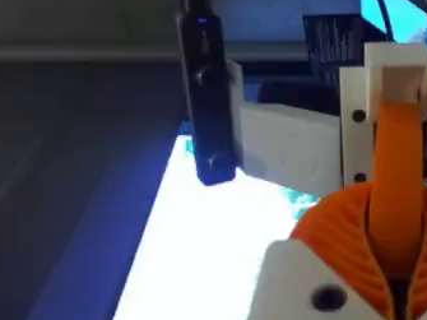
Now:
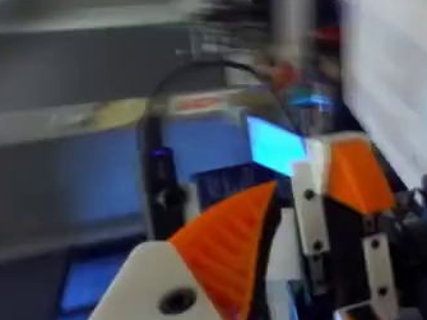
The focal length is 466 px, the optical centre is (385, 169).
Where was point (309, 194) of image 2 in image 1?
[359, 116]
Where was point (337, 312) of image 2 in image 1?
hidden
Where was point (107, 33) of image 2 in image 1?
out of view
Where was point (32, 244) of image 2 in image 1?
[167, 54]
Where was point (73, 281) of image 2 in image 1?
hidden
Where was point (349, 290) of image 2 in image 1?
hidden
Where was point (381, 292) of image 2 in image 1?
out of view
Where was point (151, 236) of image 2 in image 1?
[188, 113]
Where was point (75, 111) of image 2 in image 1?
out of view
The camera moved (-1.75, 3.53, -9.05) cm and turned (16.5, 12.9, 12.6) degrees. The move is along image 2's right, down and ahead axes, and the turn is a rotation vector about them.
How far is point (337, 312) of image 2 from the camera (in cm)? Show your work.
In image 1: hidden, so can't triangulate
Depth ≈ 36.4 cm
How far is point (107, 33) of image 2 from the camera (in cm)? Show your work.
In image 1: out of view, so can't triangulate
Depth ≈ 346.3 cm
